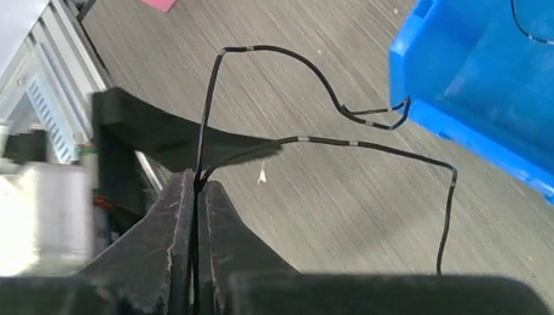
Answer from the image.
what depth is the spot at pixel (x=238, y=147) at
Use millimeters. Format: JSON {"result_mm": 325}
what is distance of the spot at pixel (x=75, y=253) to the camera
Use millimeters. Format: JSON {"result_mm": 199}
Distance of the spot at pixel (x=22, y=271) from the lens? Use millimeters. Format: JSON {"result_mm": 191}
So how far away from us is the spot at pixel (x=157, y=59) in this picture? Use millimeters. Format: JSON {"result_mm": 573}
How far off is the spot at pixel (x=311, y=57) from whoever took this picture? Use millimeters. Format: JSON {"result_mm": 475}
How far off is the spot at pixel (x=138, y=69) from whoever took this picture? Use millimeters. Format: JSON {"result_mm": 590}
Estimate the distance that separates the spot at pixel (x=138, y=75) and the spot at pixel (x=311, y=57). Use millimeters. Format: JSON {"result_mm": 222}
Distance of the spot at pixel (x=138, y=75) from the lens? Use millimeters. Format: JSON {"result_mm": 589}
